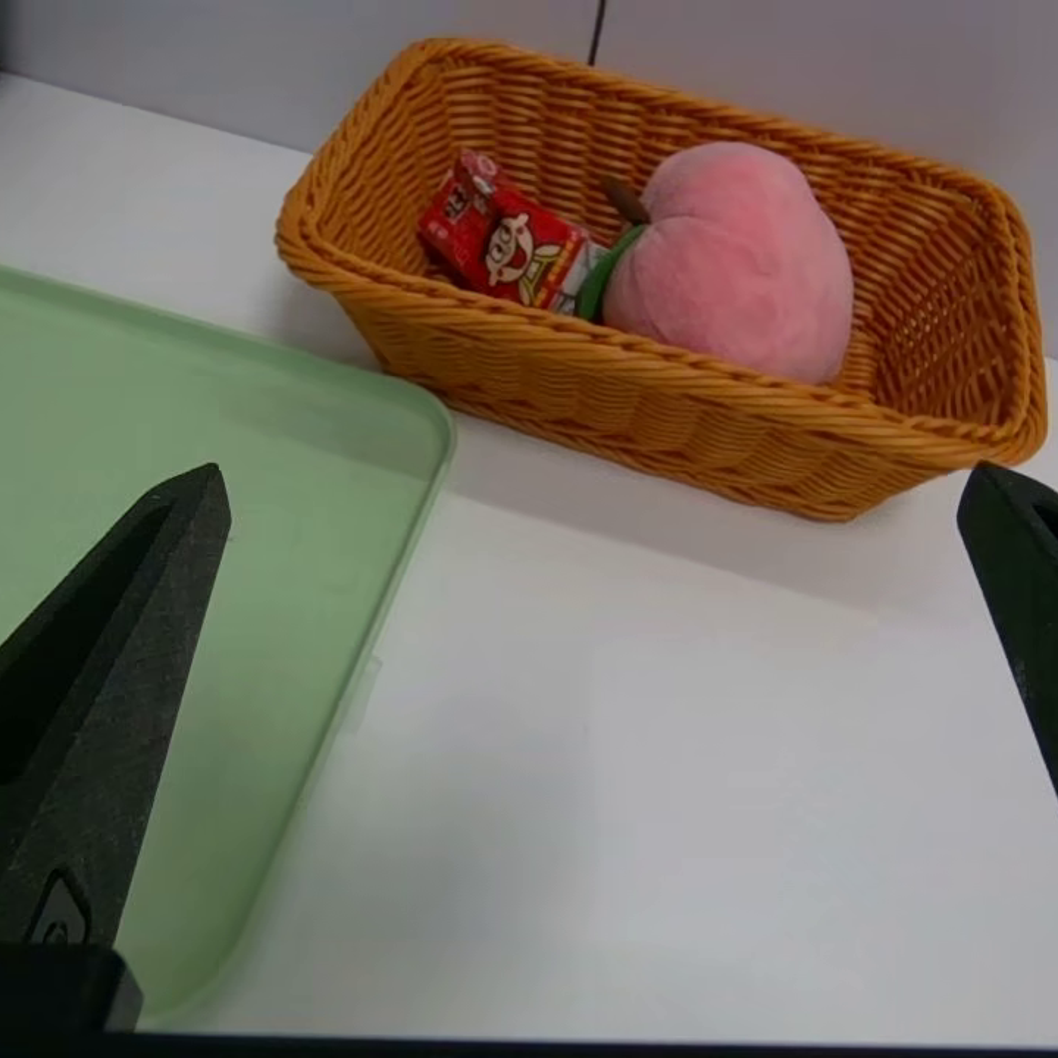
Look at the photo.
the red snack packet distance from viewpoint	413 millimetres.
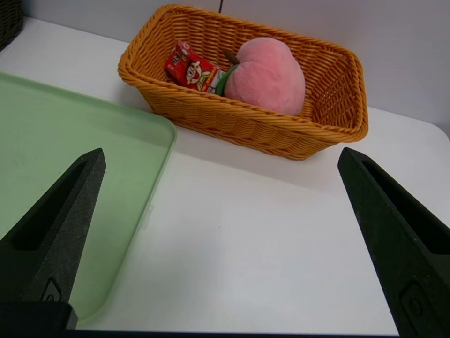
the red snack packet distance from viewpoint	406 millimetres.
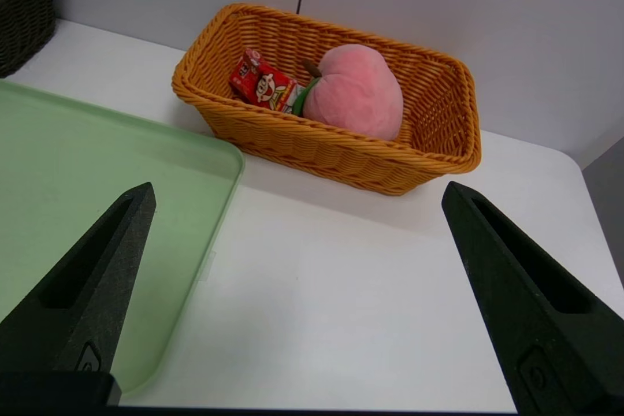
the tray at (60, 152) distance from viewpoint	385 millimetres.
